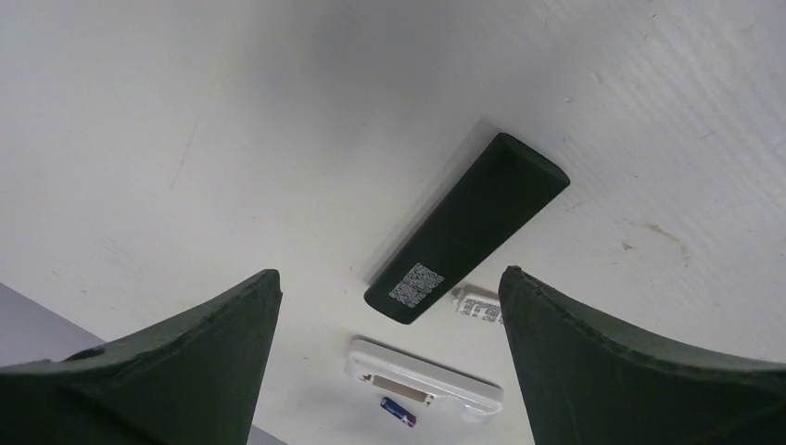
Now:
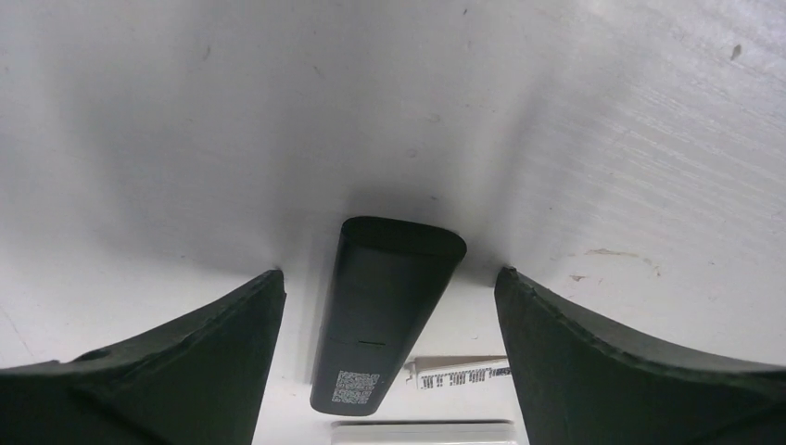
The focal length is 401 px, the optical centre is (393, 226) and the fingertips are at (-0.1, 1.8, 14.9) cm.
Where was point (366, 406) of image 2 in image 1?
[410, 311]
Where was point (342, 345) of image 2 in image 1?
[432, 237]
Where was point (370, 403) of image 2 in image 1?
[415, 309]
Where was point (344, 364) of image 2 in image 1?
[423, 257]
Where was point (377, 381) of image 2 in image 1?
[438, 285]
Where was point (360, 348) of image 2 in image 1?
[446, 243]
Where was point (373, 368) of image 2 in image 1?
[443, 269]
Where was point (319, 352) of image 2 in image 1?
[402, 246]
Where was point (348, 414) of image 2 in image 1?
[389, 317]
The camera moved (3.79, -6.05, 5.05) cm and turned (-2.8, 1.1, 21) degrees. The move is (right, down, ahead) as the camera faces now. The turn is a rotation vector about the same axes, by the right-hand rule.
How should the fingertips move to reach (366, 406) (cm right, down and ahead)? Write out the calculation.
Same point in image 1: (410, 311)
Lens distortion: small
Corrected for the turn = (410, 311) rotated by (2.8, -1.1, -21) degrees = (428, 281)
Shift in y = 281 - 406 = -125 px
Pixels from centre = 281 - 226 = 55 px
Depth = (focal length · move down - pixels from centre · move ahead) / shift = (401 · (-6.05) - 55 · 5.05) / (-125) = (-2426.05 - 277.75) / (-125) = -2703.8 / (-125) = 21.6 cm
Right of the camera = (x - centre x) · depth / focal length = (366 - 393) · 21.6 / 401 = -1.5 cm
Down from the camera = (y - centre y) · depth / focal length = (406 - 226) · 21.6 / 401 = 9.7 cm
Offset = (right, down, depth) - fingertips = (-1.5, 9.7, 21.6) - (-0.1, 1.8, 14.9) = (-1.4, 7.9, 6.7) cm
Would the fingertips close on that exact spot? no
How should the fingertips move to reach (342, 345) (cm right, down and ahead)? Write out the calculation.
Same point in image 1: (432, 237)
Lens distortion: small
Corrected for the turn = (432, 237) rotated by (2.8, -1.1, -21) degrees = (422, 205)
Shift in y = 205 - 345 = -140 px
Pixels from centre = 205 - 226 = -21 px
Depth = (focal length · move down - pixels from centre · move ahead) / shift = (401 · (-6.05) - (-21) · 5.05) / (-140) = (-2426.05 - (-106.05)) / (-140) = -2320 / (-140) = 16.6 cm
Right of the camera = (x - centre x) · depth / focal length = (342 - 393) · 16.6 / 401 = -2.1 cm
Down from the camera = (y - centre y) · depth / focal length = (345 - 226) · 16.6 / 401 = 4.9 cm
Offset = (right, down, depth) - fingertips = (-2.1, 4.9, 16.6) - (-0.1, 1.8, 14.9) = (-2.0, 3.1, 1.7) cm
Would the fingertips close on that exact spot? no
